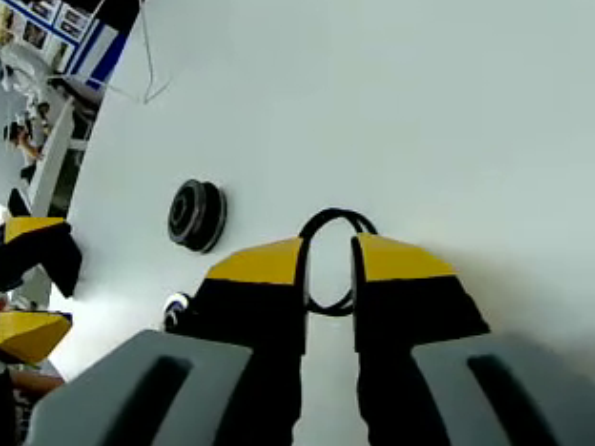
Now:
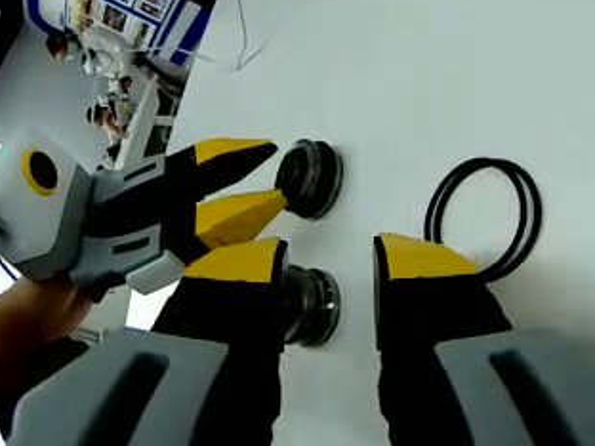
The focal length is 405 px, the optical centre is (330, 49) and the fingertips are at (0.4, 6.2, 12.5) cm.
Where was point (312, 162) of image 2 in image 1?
[198, 201]
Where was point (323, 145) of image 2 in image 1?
[209, 186]
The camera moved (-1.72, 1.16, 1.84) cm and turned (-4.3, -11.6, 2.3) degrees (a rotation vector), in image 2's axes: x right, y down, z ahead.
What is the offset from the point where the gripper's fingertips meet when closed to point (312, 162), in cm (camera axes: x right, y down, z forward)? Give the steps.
In image 1: (198, 201)
Lens distortion: too large to triangulate
Depth ≈ 19.9 cm
Right of the camera = (x - centre x) * depth / focal length = (312 - 330) * 19.9 / 405 = -0.9 cm
Down from the camera = (y - centre y) * depth / focal length = (162 - 49) * 19.9 / 405 = 5.6 cm
Offset = (right, down, depth) - fingertips = (-0.9, 5.6, 19.9) - (0.4, 6.2, 12.5) = (-1.3, -0.6, 7.4) cm
Between the fingers? no
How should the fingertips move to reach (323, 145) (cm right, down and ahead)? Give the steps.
In image 1: (209, 186)
Lens distortion: too large to triangulate
Depth ≈ 20.9 cm
Right of the camera ≈ -0.4 cm
Down from the camera ≈ 5.1 cm
Offset = (right, down, depth) - fingertips = (-0.4, 5.1, 20.9) - (0.4, 6.2, 12.5) = (-0.8, -1.1, 8.4) cm
Between the fingers? no
